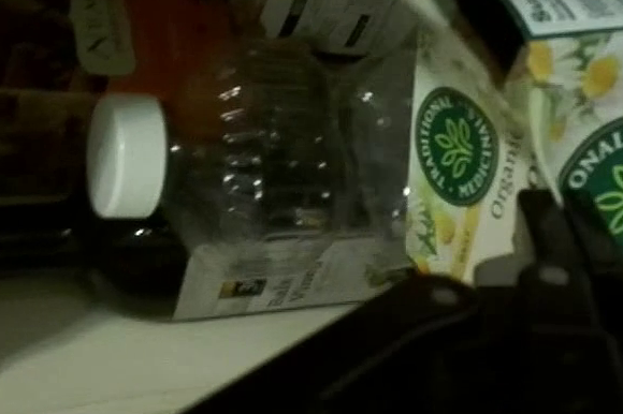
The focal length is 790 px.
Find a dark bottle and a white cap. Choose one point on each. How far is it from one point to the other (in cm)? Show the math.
Dark bottle: pixel (3, 241), depth ≈ 28.9 cm
White cap: pixel (128, 157), depth ≈ 24.1 cm
Gap in the image plane ≈ 7.0 cm
Depth gap = 28.9 - 24.1 = 4.8 cm
Distance = √(gap in the image plane² + depth gap²) = √(7.0² + 4.8²) = 8.5 cm
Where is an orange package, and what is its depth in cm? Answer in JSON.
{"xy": [57, 65], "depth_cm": 31.5}
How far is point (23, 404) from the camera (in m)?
0.283
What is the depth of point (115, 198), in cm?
24.4
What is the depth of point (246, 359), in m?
0.329
